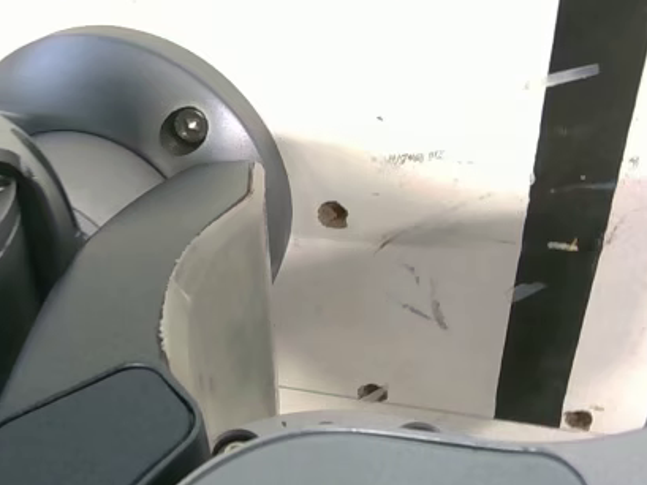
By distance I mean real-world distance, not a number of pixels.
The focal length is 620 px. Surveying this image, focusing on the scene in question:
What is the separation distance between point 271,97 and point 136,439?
118 millimetres

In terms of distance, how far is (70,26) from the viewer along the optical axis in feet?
0.540

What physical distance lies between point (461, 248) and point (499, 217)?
0.014m

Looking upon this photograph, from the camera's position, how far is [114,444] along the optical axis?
0.064 m

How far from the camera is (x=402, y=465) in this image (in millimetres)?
58

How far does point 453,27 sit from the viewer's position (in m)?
0.150

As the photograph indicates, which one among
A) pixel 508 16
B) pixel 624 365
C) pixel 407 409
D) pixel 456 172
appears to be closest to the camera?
pixel 508 16

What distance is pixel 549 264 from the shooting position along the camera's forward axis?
0.179 meters

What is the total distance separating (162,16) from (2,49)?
0.175 ft

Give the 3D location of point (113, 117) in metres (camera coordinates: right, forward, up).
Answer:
(-0.055, 0.156, 0.033)

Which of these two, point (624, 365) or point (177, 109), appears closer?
point (177, 109)

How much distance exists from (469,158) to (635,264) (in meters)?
0.054

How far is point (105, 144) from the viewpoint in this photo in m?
0.154

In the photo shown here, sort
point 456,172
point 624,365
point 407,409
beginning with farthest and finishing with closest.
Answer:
point 407,409 → point 624,365 → point 456,172

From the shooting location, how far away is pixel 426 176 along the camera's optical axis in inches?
6.73

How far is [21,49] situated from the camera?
0.163 metres

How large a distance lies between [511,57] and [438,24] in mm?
19

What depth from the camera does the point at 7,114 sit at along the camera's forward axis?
0.157 meters

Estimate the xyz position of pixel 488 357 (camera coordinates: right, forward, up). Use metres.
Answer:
(0.051, 0.200, -0.036)

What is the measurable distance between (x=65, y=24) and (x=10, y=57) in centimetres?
1.8

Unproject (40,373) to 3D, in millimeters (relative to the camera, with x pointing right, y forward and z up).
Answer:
(-34, 72, -16)

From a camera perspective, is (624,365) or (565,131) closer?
(565,131)
